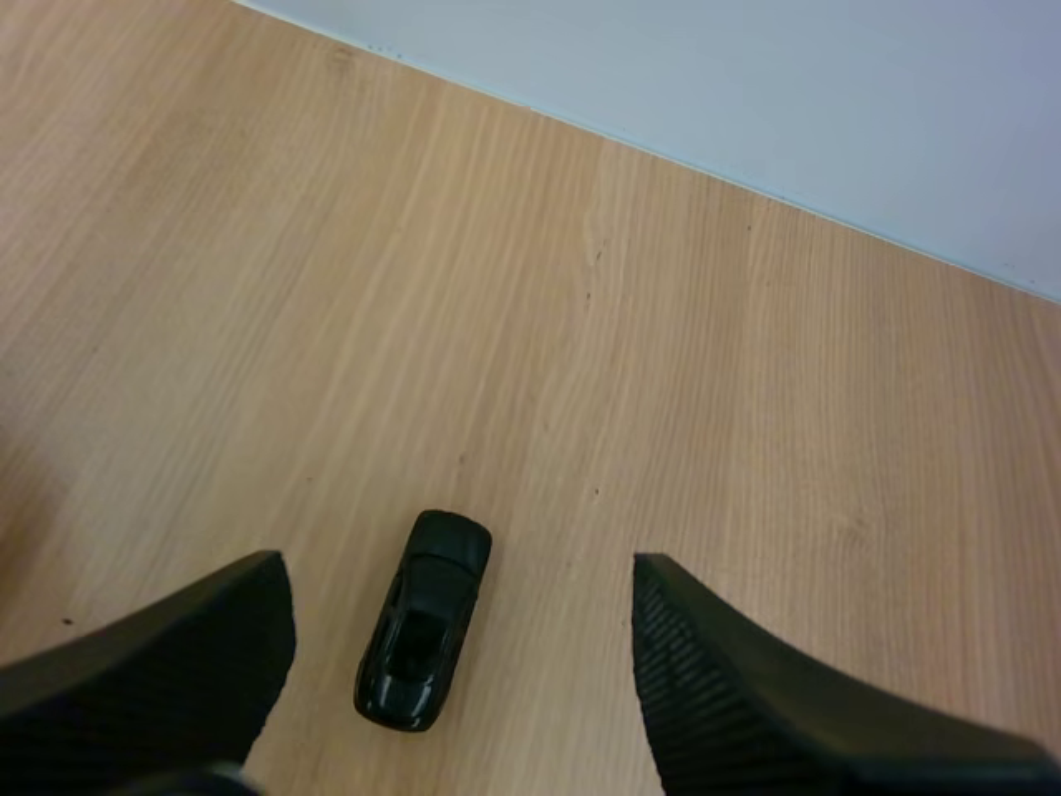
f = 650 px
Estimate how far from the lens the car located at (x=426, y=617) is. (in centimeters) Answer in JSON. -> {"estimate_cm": 19.3}
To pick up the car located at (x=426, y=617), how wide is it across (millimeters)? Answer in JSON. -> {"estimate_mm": 26}
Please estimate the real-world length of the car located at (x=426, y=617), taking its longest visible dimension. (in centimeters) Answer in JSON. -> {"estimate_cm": 6.6}
